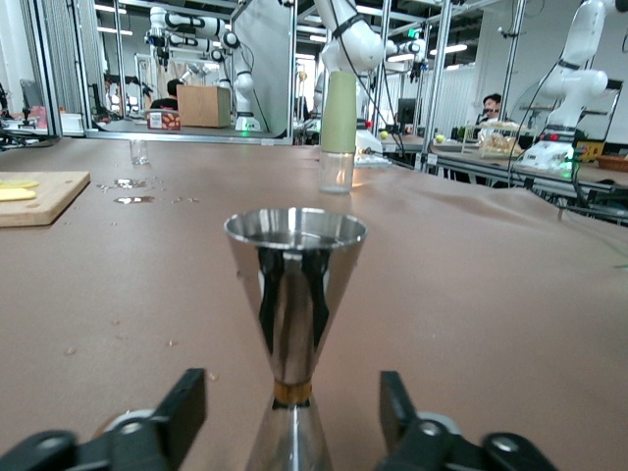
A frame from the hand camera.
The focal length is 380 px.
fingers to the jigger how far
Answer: about 0.07 metres
